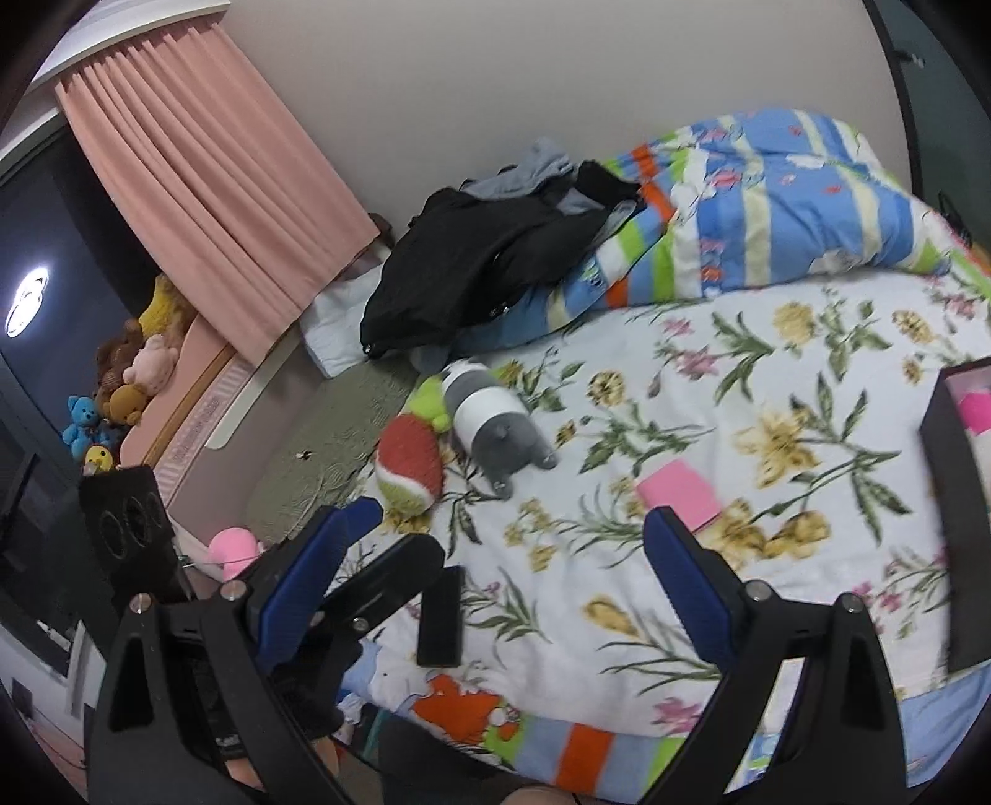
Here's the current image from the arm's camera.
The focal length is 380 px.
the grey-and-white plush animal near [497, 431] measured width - 4.7 inches
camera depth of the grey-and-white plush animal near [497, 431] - 22.5 inches
